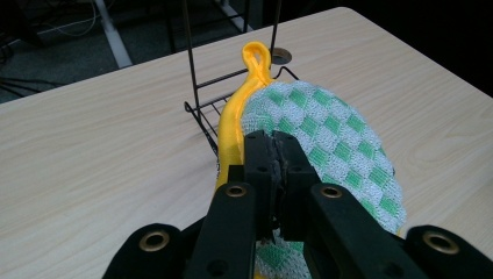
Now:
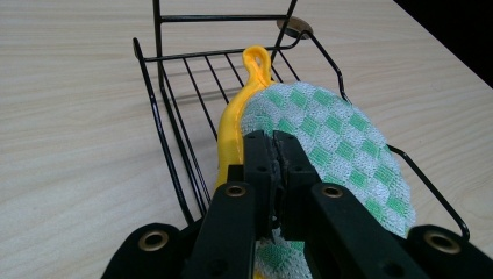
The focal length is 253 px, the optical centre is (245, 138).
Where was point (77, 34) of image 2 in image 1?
[138, 101]
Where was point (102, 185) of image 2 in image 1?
[185, 188]
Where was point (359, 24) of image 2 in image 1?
[325, 39]
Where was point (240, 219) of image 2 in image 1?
on the gripper
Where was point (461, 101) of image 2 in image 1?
[411, 81]
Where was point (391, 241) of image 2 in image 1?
on the gripper
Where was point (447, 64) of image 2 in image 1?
[399, 53]
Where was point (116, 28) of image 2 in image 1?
[160, 90]
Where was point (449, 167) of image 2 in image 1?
[403, 132]
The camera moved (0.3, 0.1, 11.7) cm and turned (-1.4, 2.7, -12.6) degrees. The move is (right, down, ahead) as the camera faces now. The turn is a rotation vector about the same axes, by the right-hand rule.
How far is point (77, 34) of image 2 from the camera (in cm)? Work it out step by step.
In image 1: (138, 101)
Lens distortion: small
Corrected for the turn = (138, 101) rotated by (1.4, -2.7, 12.6) degrees = (135, 69)
Shift in x = 135 - 77 = 58 px
Pixels from centre = 135 - 245 = -110 px
Depth = (focal length * move right - pixels from centre * move ahead) / shift = (253 * 0.3 - (-110) * 11.7) / 58 = (75.9 - (-1287)) / 58 = 1362.9 / 58 = 23.5 cm
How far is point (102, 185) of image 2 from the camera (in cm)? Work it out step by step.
In image 1: (185, 188)
Lens distortion: small
Corrected for the turn = (185, 188) rotated by (1.4, -2.7, 12.6) degrees = (164, 167)
Shift in x = 164 - 102 = 62 px
Pixels from centre = 164 - 245 = -81 px
Depth = (focal length * move right - pixels from centre * move ahead) / shift = (253 * 0.3 - (-81) * 11.7) / 62 = (75.9 - (-947.7)) / 62 = 1023.6 / 62 = 16.5 cm
